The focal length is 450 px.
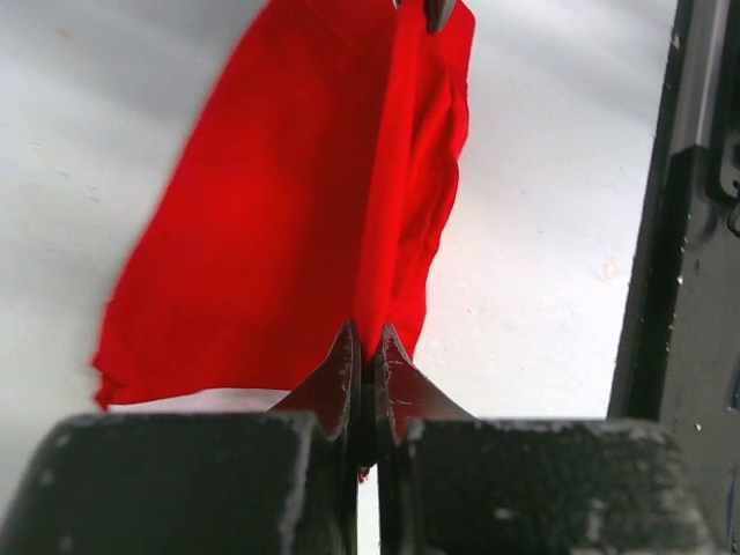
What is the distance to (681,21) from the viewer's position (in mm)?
328

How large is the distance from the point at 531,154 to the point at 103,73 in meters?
0.225

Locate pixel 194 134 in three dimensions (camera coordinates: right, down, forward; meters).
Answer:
(-0.083, -0.068, 0.208)

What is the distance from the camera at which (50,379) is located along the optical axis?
0.589ft

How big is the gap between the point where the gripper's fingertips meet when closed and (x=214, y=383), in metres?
0.085

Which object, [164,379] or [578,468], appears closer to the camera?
[578,468]

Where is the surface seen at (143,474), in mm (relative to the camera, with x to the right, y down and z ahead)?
(-17, 14, 32)

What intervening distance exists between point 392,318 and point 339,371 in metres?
0.117

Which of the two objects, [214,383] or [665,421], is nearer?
[214,383]

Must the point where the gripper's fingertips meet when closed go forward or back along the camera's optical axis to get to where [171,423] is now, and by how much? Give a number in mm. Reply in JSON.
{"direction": "back", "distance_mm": 115}

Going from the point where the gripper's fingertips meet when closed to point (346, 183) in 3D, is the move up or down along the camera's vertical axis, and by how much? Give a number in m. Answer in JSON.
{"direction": "up", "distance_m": 0.066}

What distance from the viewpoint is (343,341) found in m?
0.125

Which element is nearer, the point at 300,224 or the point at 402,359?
the point at 402,359

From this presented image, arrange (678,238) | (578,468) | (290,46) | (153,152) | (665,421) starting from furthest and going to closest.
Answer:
(678,238)
(665,421)
(290,46)
(153,152)
(578,468)

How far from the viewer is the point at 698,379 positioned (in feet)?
0.918

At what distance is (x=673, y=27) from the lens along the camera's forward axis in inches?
12.69

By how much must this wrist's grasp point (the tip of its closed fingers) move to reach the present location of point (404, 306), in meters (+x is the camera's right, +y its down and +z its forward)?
(0.017, -0.005, 0.071)

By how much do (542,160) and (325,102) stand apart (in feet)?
0.437

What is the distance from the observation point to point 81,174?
0.193 meters

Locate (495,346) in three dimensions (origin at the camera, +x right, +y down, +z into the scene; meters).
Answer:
(0.065, 0.035, 0.243)

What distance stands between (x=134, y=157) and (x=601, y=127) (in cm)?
27.1

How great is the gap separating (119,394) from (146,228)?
0.071m

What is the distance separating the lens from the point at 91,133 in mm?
196

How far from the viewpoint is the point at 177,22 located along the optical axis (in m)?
0.213

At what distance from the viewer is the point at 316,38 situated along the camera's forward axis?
23.0 centimetres

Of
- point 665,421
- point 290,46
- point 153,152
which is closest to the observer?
point 153,152

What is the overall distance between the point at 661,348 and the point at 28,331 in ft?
1.095
